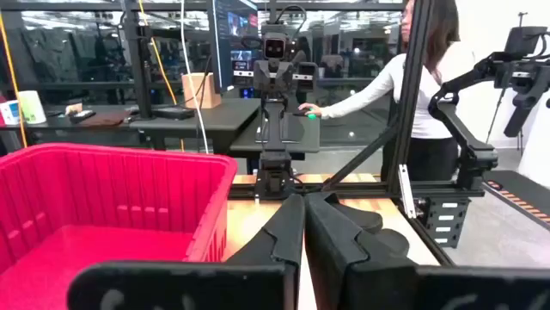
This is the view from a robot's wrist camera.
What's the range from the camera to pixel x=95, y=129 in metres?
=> About 1.85 m.
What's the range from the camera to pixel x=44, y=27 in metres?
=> About 3.12 m.
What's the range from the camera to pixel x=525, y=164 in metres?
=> About 2.73 m.
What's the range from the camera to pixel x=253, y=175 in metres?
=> About 1.00 m.
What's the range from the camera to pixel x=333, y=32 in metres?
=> About 3.36 m.
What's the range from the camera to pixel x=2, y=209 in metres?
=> About 0.51 m.
